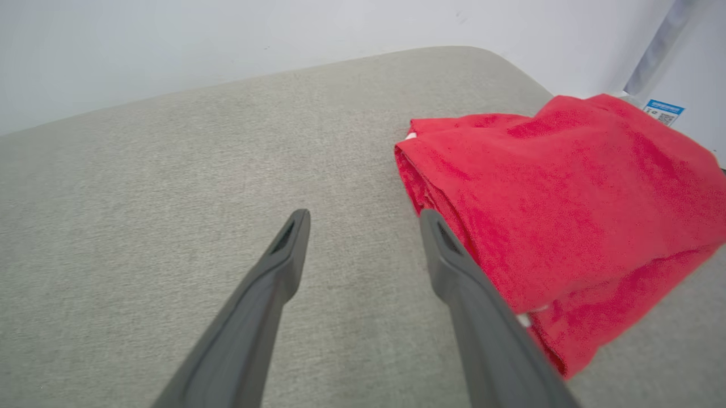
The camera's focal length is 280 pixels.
1. how far behind point (584,353), depth-wise, is point (655,24)? Tell me briefly.
Measured from the camera, point (655,24) sits behind point (584,353) by 450 millimeters.
2. Guess how far point (80,38) is from the lens. Tell me briefly.
Looking through the camera, point (80,38) is about 446 millimeters away.
3. Quick one: point (303,351) or point (447,174), which is farther out from the camera? Tell me briefly.
For point (447,174) versus point (303,351), the deeper object is point (447,174).
4. Range to point (82,29)? Tell me briefly.
From the lens, point (82,29) is about 437 millimeters away.
5. Could you work out the distance between point (655,24) and point (303,351)? Tell me briefly.
Between point (655,24) and point (303,351), the distance is 954 millimeters.
6. I want to know how far point (519,301) is from the camera. Tell me briefly.
In this image, the depth of point (519,301) is roughly 129 millimeters.
